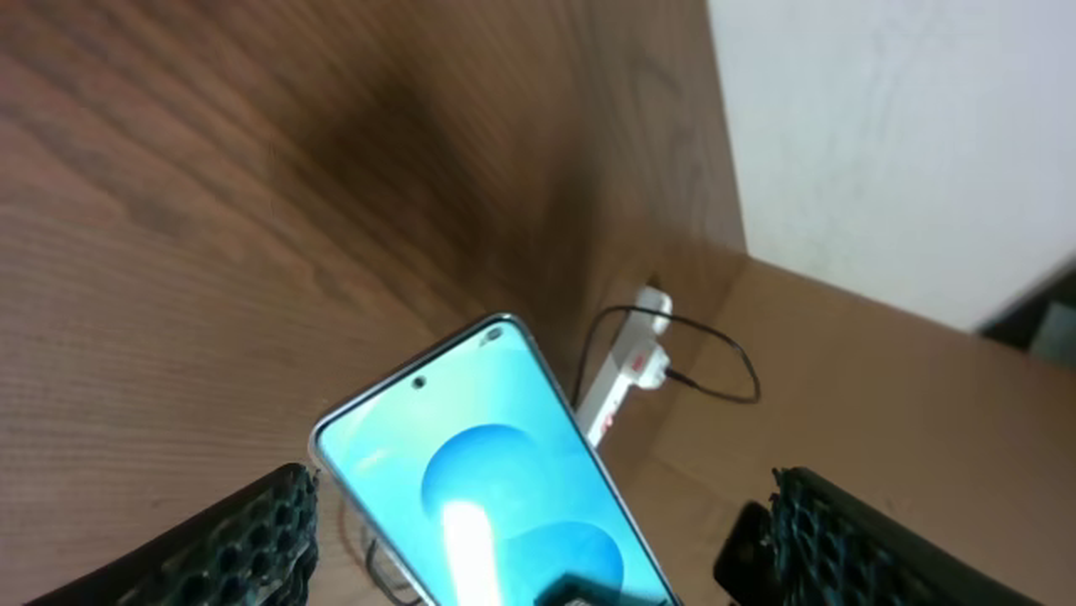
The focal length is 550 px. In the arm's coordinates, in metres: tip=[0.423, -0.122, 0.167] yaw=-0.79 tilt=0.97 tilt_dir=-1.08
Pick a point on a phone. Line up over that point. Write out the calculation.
Phone: pixel (458, 455)
Where the gripper would land: (96, 203)
Gap right in the picture ≈ 0.023 m
Gap up in the picture ≈ -0.054 m
Picture right, in the arm's axes = (cos(yaw), sin(yaw)) = (cos(-0.79), sin(-0.79)) = (0.704, -0.710)
Picture up, in the arm's axes = (-sin(yaw), cos(yaw)) = (0.710, 0.704)
Move = gap right · picture right + gap up · picture up = 0.023 · (0.704, -0.710) + (-0.054) · (0.710, 0.704) = (-0.022, -0.054) m
Target = tip + move = (0.423, -0.122) + (-0.022, -0.054) = (0.401, -0.176) m
Length of the move = √((-0.022)² + (-0.054)²) = 0.058 m
Lined up already (within 0.02 m)? 0.058 ≥ 0.02, so no
